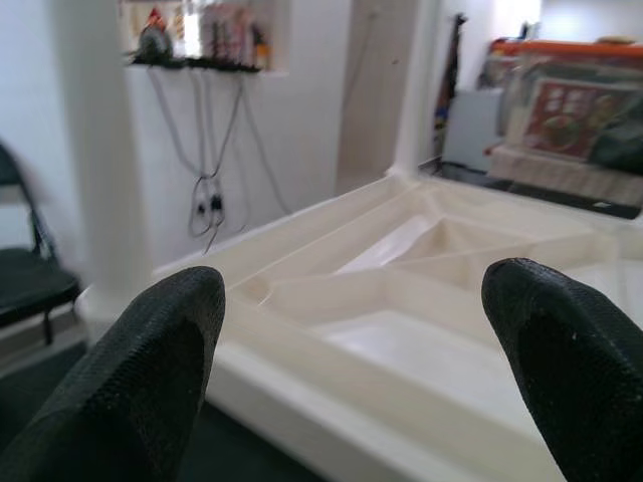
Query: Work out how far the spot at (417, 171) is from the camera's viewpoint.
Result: Approx. 61.2 cm.
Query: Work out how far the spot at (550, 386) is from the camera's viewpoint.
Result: Approx. 7.4 cm.
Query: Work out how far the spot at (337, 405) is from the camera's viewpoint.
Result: Approx. 20.8 cm.
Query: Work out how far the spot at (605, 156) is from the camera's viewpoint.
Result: Approx. 96.5 cm.
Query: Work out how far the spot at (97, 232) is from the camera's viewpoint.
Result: Approx. 21.0 cm.
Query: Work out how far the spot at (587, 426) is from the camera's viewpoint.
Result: Approx. 6.5 cm.
